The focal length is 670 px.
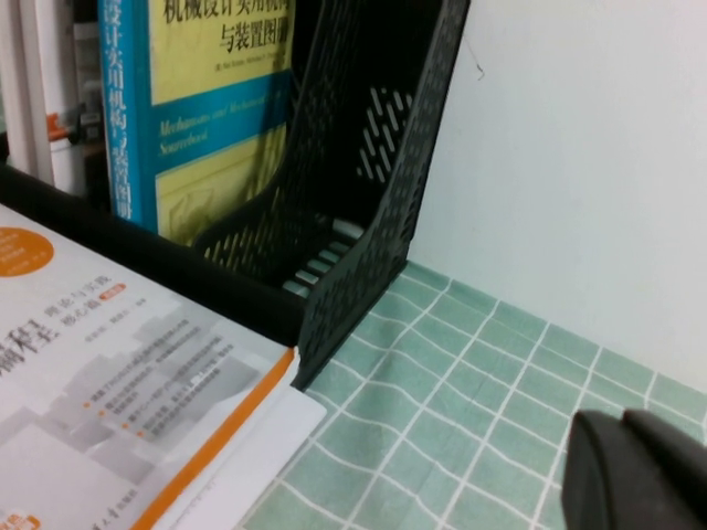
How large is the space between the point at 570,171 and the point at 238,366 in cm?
32.6

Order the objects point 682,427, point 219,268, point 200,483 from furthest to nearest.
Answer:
point 682,427
point 219,268
point 200,483

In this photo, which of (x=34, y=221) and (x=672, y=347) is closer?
(x=34, y=221)

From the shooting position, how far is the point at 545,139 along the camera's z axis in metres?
0.54

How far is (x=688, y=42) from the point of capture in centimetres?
45.9

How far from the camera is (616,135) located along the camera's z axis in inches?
20.02

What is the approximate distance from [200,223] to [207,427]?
0.20 meters

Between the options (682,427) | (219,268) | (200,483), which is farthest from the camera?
(682,427)

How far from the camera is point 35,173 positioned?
1.464ft

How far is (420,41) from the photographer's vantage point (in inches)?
21.66

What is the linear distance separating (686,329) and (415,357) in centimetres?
22.6

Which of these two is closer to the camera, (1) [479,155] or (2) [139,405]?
(2) [139,405]

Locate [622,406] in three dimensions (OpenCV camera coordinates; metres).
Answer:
(0.219, 0.105, 0.531)

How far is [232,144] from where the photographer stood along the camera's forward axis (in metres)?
0.49

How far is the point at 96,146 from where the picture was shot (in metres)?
0.45

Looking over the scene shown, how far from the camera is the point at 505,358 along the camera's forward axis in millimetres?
551

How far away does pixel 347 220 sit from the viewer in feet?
2.13

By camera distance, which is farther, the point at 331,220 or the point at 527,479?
the point at 331,220

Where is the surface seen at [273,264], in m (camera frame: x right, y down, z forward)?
(-0.058, -0.008, 0.542)

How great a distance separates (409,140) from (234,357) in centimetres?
21.4

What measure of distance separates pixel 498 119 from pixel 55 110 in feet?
1.09

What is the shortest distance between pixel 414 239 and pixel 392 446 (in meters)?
0.25

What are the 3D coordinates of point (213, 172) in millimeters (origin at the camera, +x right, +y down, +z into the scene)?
(-93, -72, 475)
